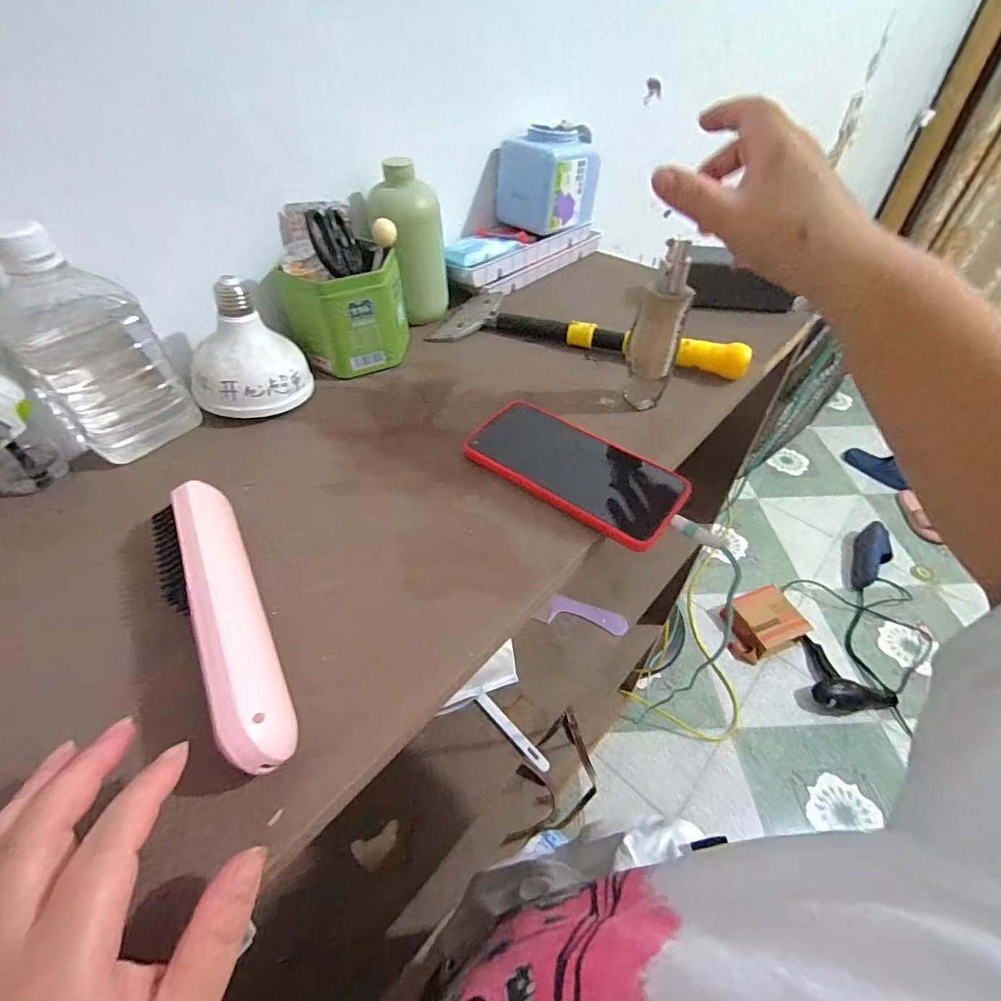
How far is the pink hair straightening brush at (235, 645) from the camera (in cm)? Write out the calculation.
Edges: (182, 483), (269, 772)
Real span parallel to the image plane ≈ 16.7 cm
Span in the image = √((269 − 182)² + (772 − 483)²) = 302 px
Focal length ≈ 480 px
Depth = focal length × real span / span in the image = 480 × 16.7 / 302 = 26.5 cm
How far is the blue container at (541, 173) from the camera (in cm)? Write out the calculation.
Edges: (543, 124), (543, 237)
Real span parallel to the image plane ≈ 13.8 cm
Span in the image = 237 − 124 = 113 px
Depth = focal length × real span / span in the image = 480 × 13.8 / 113 = 58.6 cm
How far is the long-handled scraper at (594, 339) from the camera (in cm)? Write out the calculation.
Edges: (451, 314), (751, 356)
Real span parallel to the image plane ≈ 31.2 cm
Span in the image = √((751 − 451)² + (356 − 314)²) = 303 px
Depth = focal length × real span / span in the image = 480 × 31.2 / 303 = 49.4 cm
